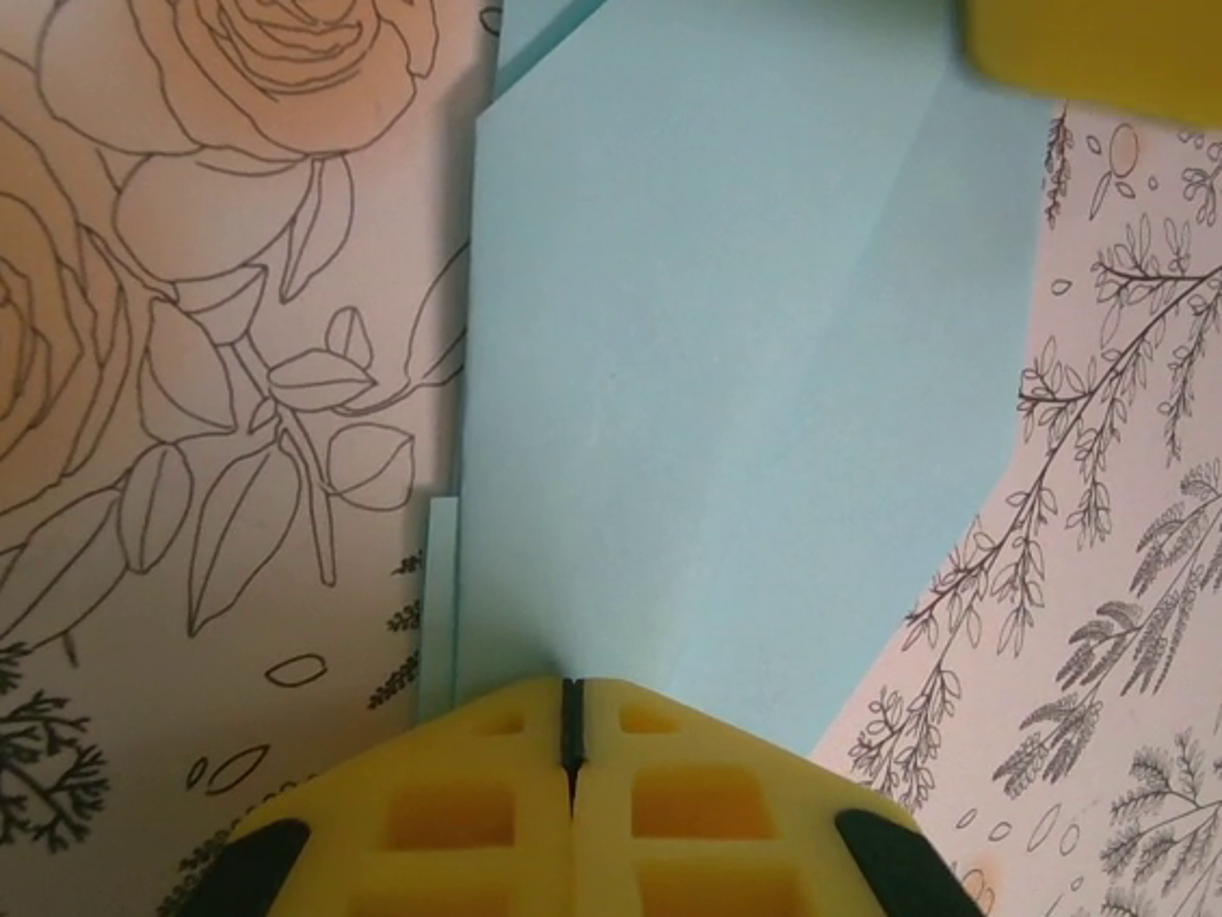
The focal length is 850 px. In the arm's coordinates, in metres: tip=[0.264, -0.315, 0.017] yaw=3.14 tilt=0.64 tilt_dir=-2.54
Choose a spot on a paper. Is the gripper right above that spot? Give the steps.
Paper: at (751, 135)
Spot straight below the gripper: (558, 711)
Offset right in the picture: about 0.025 m
Offset up in the picture: about 0.065 m
Picture right, in the arm's axes = (cos(yaw), sin(yaw)) = (cos(3.14), sin(3.14)) = (-1.000, 0.002)
Picture up, in the arm's axes = (-sin(yaw), cos(yaw)) = (-0.002, -1.000)
Move = offset right * picture right + offset up * picture up = 0.025 * (-1.000, 0.002) + 0.065 * (-0.002, -1.000) = (-0.025, -0.065) m
Goal = tip + move = (0.264, -0.315) + (-0.025, -0.065) = (0.239, -0.380) m
Distance to move = sqrt((-0.025)^2 + (-0.065)^2) = 0.070 m
Lined up (within 0.02 m)? 0.070 >= 0.02, so no
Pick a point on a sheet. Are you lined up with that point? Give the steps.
Sheet: at (165, 120)
Spot straight below the gripper: (558, 711)
Offset right in the picture: about -0.038 m
Offset up in the picture: about 0.061 m
Picture right, in the arm's axes = (cos(yaw), sin(yaw)) = (cos(3.14), sin(3.14)) = (-1.000, 0.002)
Picture up, in the arm's axes = (-sin(yaw), cos(yaw)) = (-0.002, -1.000)
Move = offset right * picture right + offset up * picture up = -0.038 * (-1.000, 0.002) + 0.061 * (-0.002, -1.000) = (0.038, -0.061) m
Goal = tip + move = (0.264, -0.315) + (0.038, -0.061) = (0.302, -0.376) m
Distance to move = sqrt(0.038^2 + (-0.061)^2) = 0.072 m
Lined up (within 0.02 m)? 0.072 >= 0.02, so no
